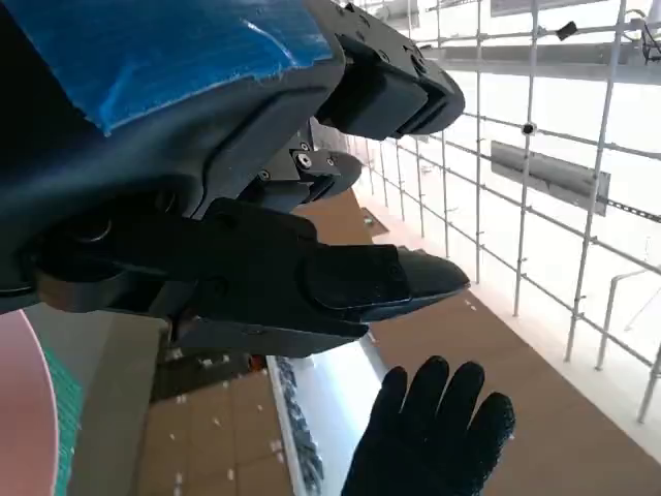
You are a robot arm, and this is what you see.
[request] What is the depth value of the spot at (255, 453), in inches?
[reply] 84.7 in
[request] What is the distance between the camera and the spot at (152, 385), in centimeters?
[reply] 272.4 cm
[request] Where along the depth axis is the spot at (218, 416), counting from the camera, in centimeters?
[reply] 240.8 cm
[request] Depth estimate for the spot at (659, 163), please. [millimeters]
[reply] 2295 mm
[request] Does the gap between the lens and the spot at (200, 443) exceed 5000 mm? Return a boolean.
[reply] false
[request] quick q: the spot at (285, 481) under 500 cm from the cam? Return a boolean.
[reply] true
